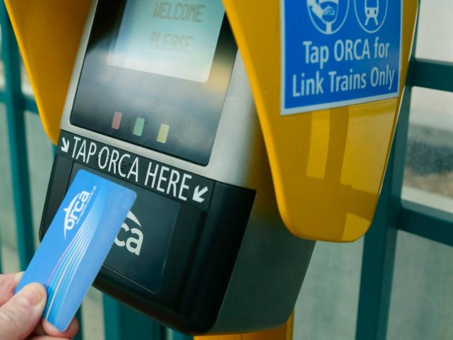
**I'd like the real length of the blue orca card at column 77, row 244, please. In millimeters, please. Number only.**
86

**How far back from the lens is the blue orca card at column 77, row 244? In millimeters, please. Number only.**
545

